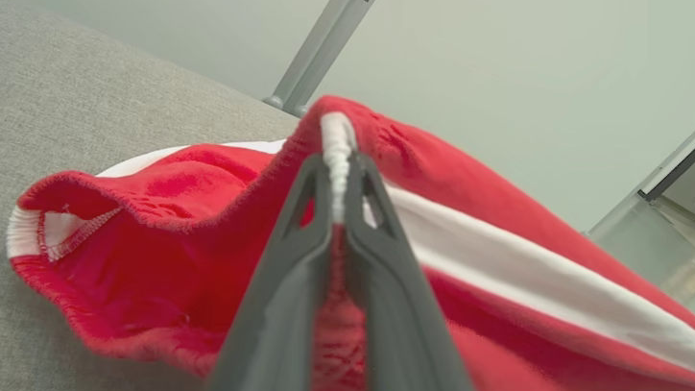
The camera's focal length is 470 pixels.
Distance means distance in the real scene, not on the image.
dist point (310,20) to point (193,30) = 19 cm
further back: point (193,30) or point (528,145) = point (528,145)
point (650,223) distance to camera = 380 cm
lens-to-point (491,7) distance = 81 cm
